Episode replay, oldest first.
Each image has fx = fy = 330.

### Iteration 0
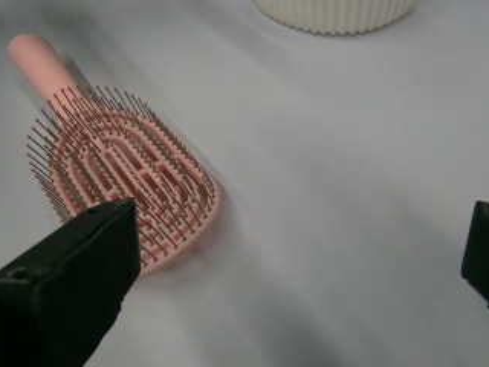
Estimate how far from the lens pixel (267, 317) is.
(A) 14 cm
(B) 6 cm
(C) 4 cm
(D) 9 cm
(A)
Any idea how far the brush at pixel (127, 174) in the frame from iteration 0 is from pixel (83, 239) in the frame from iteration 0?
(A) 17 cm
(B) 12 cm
(B)

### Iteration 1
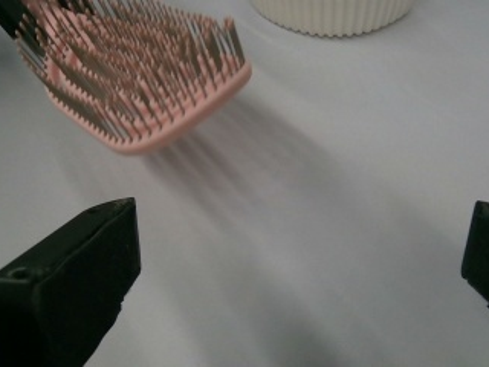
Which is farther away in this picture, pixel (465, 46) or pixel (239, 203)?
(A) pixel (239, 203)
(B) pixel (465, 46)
(B)
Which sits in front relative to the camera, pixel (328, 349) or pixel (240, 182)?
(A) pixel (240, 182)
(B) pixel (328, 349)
(B)
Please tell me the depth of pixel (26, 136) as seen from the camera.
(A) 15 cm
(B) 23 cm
(B)
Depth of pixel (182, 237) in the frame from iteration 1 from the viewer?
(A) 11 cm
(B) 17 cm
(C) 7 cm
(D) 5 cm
(B)

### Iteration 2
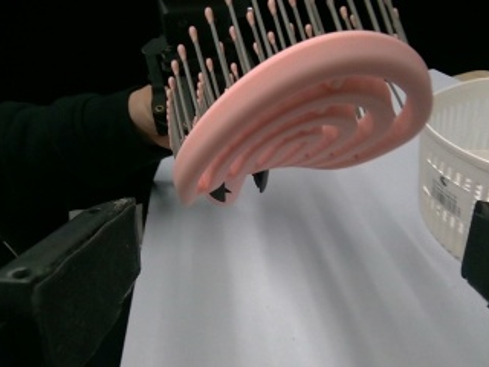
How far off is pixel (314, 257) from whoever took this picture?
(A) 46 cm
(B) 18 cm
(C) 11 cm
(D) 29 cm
(D)
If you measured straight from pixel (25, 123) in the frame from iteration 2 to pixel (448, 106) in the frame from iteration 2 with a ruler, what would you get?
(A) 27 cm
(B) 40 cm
(B)

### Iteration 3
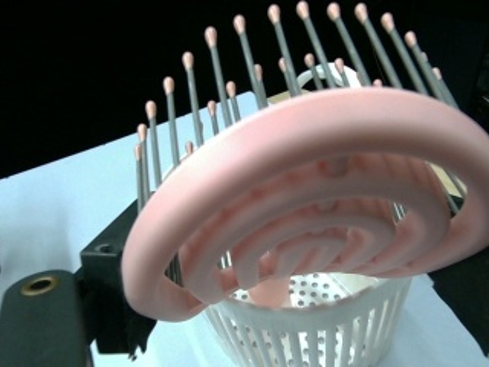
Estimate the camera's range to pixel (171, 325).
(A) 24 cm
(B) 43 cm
(A)
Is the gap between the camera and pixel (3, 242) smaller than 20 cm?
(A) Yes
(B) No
(B)
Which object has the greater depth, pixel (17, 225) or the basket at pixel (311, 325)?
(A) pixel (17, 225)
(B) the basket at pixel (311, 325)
(A)
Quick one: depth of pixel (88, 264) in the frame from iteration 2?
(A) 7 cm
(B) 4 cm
(A)
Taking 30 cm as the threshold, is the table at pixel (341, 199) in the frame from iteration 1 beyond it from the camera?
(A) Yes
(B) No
(B)
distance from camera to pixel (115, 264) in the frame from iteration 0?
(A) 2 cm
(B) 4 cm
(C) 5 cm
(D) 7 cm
(D)
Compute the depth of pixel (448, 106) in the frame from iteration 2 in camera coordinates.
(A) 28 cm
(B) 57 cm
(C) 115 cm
(A)
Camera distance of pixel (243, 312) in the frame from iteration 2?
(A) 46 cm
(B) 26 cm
(B)
